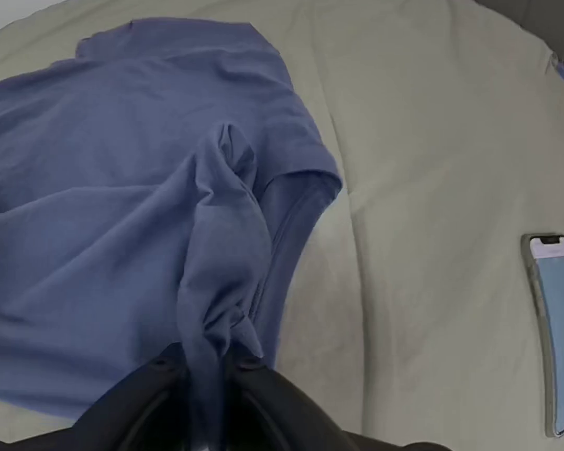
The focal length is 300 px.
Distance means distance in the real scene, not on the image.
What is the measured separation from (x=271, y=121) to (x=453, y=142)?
151 millimetres

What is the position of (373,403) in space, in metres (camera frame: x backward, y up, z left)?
(-0.126, -0.084, -0.048)

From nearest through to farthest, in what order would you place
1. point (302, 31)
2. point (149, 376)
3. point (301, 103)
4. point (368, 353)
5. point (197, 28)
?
point (149, 376) < point (368, 353) < point (301, 103) < point (197, 28) < point (302, 31)

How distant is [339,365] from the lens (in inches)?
5.28

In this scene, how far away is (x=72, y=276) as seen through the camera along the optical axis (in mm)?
126

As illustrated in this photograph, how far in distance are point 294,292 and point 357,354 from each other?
0.046 metres

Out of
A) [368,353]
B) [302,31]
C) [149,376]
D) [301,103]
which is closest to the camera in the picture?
[149,376]

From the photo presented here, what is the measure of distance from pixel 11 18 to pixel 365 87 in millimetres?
1140

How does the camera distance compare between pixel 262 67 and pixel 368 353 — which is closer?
pixel 368 353

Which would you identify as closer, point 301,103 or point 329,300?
point 329,300

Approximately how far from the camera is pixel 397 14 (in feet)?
1.163

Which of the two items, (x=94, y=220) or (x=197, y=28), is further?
(x=197, y=28)

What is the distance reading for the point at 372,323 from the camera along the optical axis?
146mm

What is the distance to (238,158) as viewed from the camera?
165 mm

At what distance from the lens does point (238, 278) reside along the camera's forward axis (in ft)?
0.412

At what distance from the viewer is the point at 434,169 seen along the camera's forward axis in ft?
0.657

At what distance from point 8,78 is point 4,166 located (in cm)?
15.8

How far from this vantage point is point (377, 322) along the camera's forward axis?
146 millimetres

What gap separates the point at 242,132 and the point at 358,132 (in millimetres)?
90

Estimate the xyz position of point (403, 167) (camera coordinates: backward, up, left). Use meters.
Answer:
(-0.198, 0.039, -0.086)

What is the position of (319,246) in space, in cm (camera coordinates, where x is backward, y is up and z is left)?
(-16.4, -1.1, -2.1)

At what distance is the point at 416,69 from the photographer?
0.877ft

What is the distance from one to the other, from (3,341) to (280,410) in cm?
15.5
